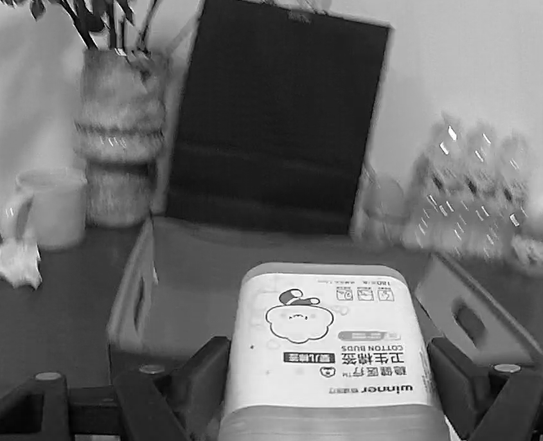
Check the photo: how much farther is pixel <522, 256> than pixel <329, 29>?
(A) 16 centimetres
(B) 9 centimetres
(A)

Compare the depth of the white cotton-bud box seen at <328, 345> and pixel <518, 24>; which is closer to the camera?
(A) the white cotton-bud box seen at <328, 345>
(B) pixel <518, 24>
(A)

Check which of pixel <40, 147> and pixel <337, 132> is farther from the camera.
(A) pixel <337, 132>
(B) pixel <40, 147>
(B)

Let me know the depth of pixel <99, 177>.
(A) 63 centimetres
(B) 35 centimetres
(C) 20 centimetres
(A)

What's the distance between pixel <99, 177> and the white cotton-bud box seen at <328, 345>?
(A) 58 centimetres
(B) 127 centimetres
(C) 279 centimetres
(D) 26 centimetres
(A)

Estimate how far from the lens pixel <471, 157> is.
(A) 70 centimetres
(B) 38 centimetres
(A)

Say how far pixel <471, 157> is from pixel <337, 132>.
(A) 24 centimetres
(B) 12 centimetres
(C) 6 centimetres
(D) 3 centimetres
(A)

